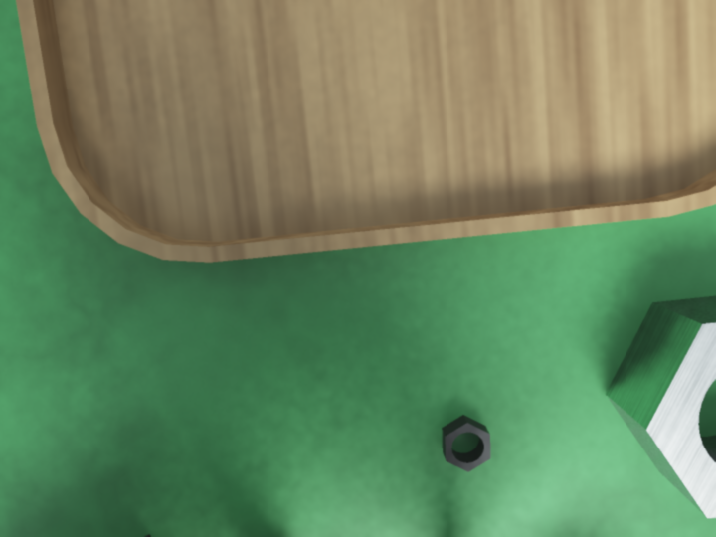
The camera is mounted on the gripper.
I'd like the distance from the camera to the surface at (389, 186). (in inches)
~5.3 inches
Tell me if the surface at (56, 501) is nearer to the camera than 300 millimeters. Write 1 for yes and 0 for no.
1
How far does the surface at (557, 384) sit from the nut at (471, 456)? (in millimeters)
~24 millimeters
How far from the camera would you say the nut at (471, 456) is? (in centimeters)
~14.4 centimeters
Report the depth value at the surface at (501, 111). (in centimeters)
~13.3 centimeters
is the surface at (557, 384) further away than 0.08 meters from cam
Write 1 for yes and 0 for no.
1
